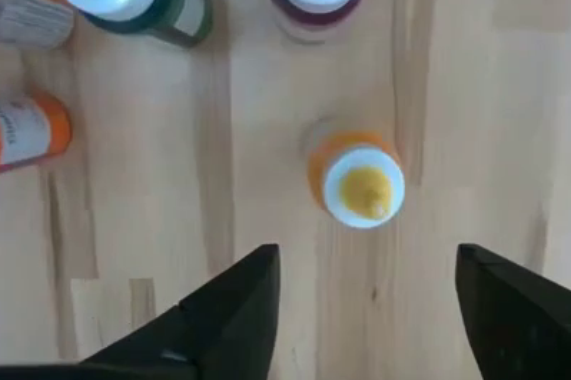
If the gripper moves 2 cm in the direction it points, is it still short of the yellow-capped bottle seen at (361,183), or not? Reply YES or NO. YES
